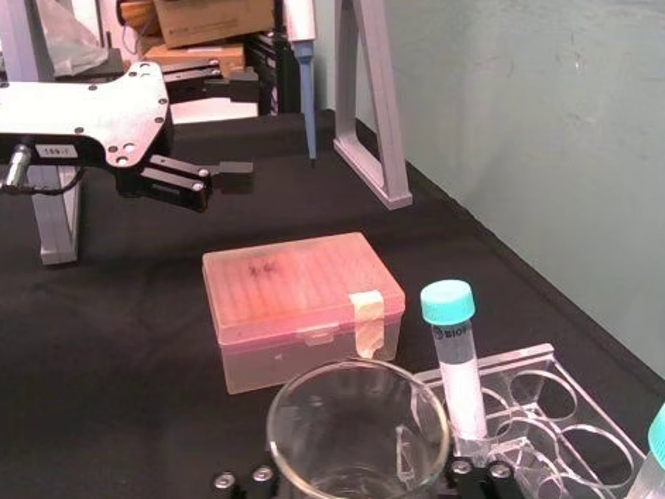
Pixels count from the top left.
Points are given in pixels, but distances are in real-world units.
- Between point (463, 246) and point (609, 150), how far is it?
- My estimate is 33.5 centimeters.
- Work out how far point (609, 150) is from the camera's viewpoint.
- I'd say 69.8 centimeters.
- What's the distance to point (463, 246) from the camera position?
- 49.4 centimeters or so.
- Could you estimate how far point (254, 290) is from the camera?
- Approximately 34.9 centimeters.
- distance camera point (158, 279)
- It's about 44.1 centimeters away.
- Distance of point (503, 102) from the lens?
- Roughly 88.1 centimeters from the viewpoint.
